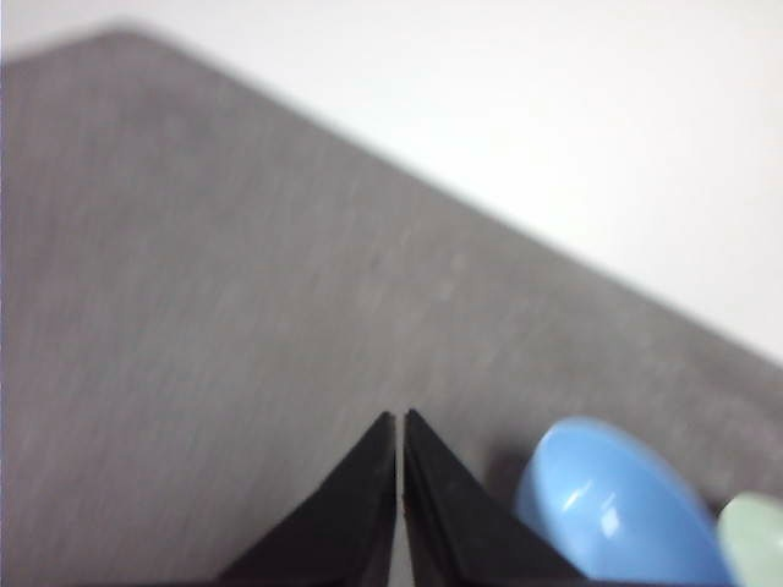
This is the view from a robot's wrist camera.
Q: Lining up with the blue bowl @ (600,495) — what's the left/right and up/down move for the gripper?
A: Needs 12.8 cm to the right and 17.9 cm down to point at the blue bowl.
Q: If the end effector travels 10 cm straight along where it's pointed, does it stop short of the blue bowl? (yes/no)
A: yes
